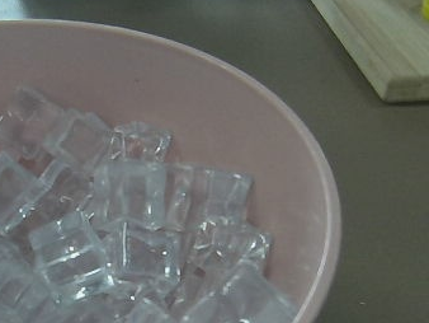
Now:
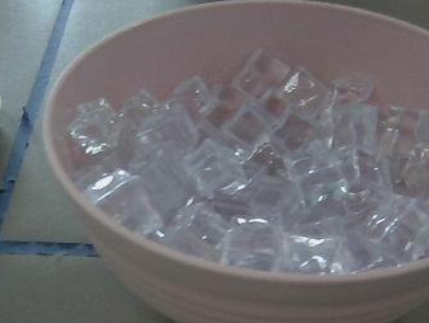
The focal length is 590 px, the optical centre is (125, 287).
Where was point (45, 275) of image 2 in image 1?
out of view
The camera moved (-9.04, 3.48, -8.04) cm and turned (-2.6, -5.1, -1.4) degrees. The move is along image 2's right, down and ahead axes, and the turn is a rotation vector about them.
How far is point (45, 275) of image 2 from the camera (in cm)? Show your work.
Match in image 1: out of view, so can't triangulate
Depth: about 32.6 cm
